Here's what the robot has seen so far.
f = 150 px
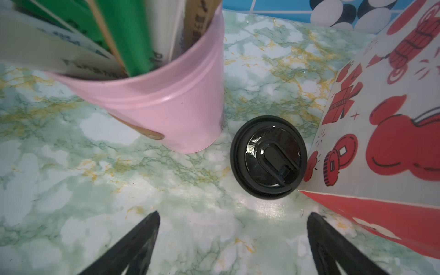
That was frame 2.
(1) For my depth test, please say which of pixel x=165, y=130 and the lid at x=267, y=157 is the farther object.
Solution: The lid at x=267, y=157.
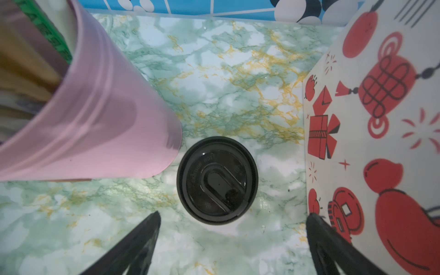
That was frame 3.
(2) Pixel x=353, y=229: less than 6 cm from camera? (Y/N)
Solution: N.
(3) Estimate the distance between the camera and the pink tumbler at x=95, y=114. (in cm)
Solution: Roughly 8.2 cm.
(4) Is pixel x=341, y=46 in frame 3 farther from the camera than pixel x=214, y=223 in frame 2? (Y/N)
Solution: N.
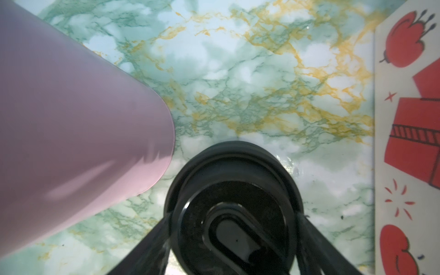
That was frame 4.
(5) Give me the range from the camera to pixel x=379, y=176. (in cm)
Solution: Roughly 12.7 cm.
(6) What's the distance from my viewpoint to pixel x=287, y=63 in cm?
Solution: Roughly 14.2 cm.
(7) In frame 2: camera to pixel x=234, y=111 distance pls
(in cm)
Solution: Roughly 23.2 cm.
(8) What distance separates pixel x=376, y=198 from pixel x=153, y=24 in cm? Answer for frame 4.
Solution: Roughly 25.1 cm.
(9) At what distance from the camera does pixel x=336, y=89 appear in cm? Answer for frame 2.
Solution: Roughly 23.8 cm.
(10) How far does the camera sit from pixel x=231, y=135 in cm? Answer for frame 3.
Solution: Roughly 22.0 cm.
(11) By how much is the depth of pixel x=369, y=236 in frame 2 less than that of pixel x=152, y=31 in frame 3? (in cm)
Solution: 6.6 cm.
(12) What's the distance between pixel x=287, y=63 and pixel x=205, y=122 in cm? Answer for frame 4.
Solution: Roughly 9.1 cm.
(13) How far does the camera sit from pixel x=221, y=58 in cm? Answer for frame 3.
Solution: Roughly 25.3 cm.
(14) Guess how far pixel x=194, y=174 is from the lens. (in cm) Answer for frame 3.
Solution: Roughly 16.5 cm.
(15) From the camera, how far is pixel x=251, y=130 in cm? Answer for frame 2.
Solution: Roughly 17.6 cm.
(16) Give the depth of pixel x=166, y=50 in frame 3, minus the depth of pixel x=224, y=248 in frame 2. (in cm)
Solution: 7.3 cm.
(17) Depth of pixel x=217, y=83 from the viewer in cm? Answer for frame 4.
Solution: Roughly 14.4 cm.
